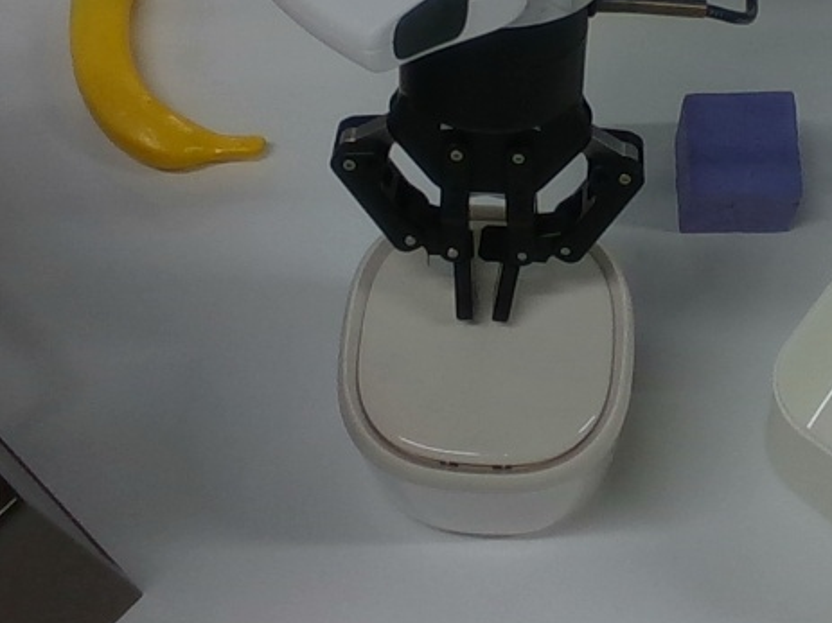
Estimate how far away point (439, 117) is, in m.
0.619
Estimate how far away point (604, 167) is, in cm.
66.9
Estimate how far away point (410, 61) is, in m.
0.618
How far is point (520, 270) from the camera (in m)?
0.703
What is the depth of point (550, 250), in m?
0.689
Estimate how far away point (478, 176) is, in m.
0.665
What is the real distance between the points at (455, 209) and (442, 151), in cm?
2.9
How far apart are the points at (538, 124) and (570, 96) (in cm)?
1.8
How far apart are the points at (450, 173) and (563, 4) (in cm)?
10.5
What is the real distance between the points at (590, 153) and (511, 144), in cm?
3.4
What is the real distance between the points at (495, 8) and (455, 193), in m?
0.120
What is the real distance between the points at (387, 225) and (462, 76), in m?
0.106
